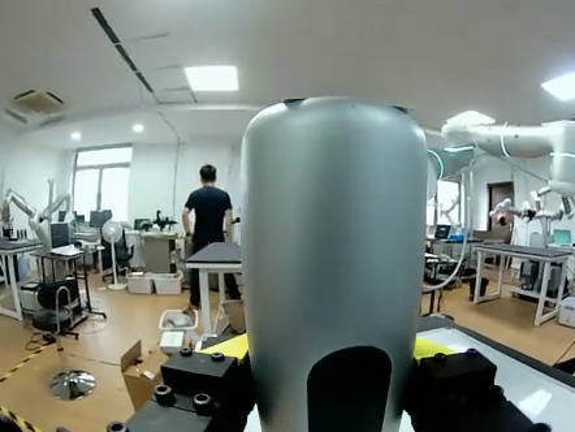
Is the spot at pixel [492, 70] at a shallower depth than the spot at pixel [415, 100]? Format: JSON -> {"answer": true}
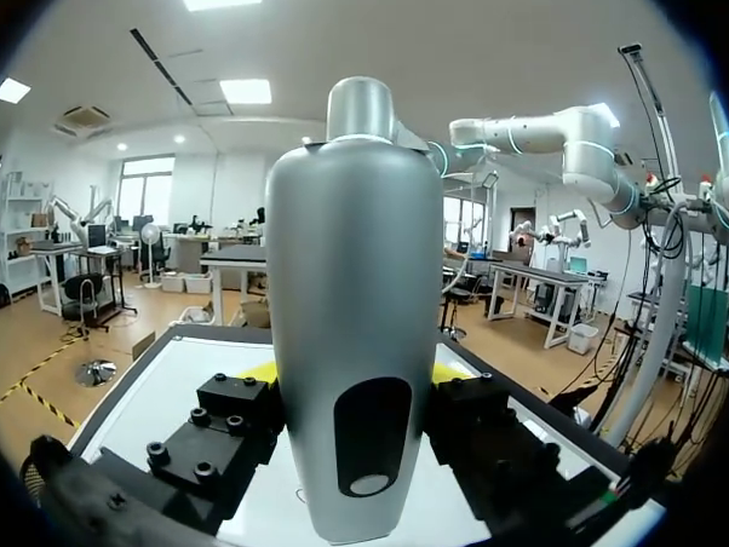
Is the spot at pixel [541, 280] at a shallower depth than the spot at pixel [156, 235]? Format: JSON -> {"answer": true}
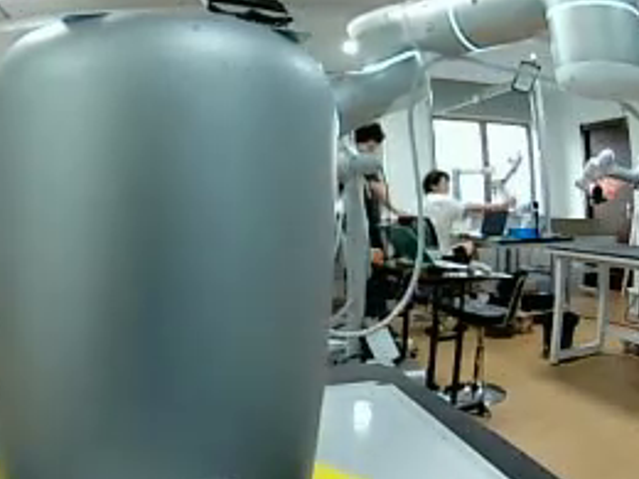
Is the spot at pixel [160, 286] at a shallower depth than the spot at pixel [482, 477]? Format: JSON -> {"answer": true}
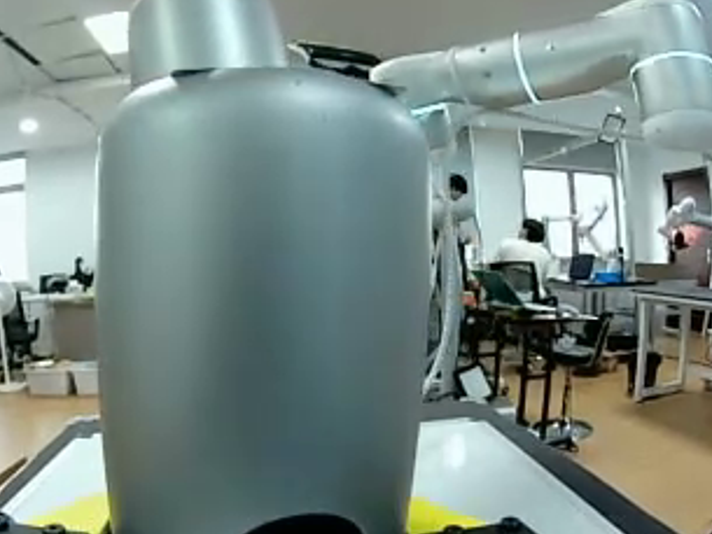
Is the spot at pixel [549, 455] at a shallower depth than the spot at pixel [547, 332]? Format: JSON -> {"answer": true}
